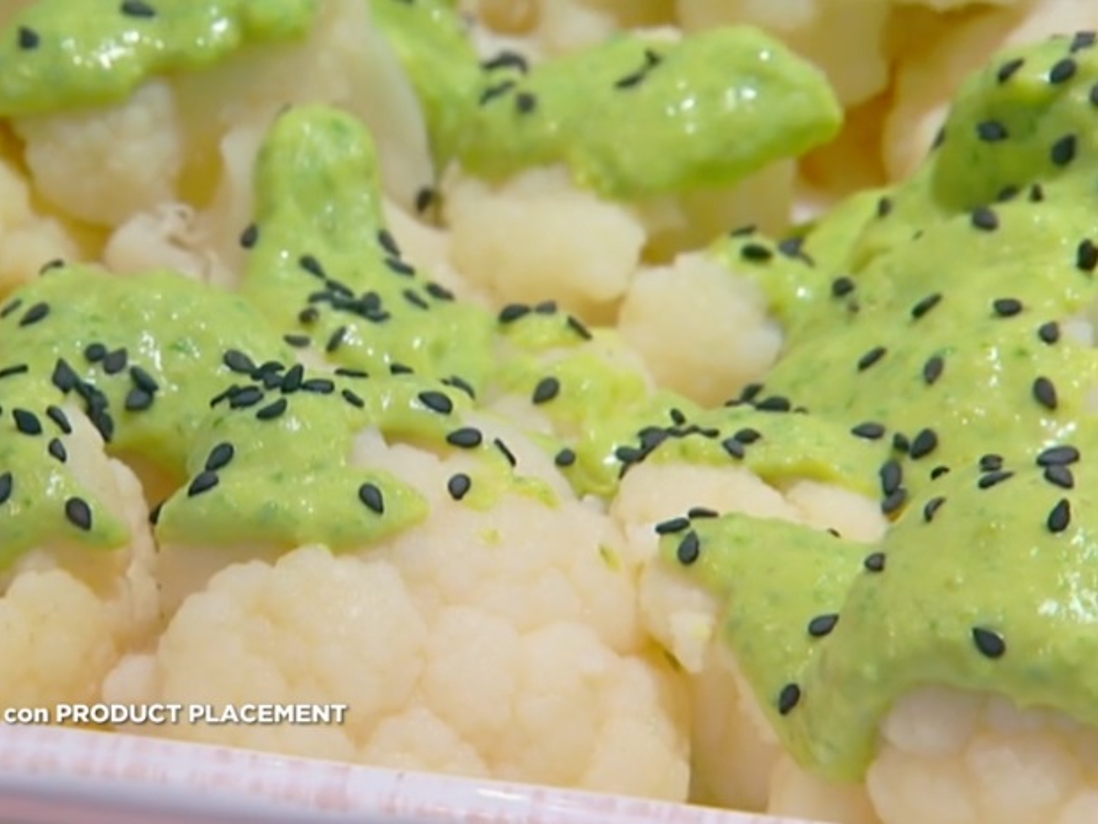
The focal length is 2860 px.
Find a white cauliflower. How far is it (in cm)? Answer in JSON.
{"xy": [440, 645], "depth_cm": 25.9}
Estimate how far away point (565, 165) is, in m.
0.321
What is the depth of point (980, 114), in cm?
30.3
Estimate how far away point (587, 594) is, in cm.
26.6
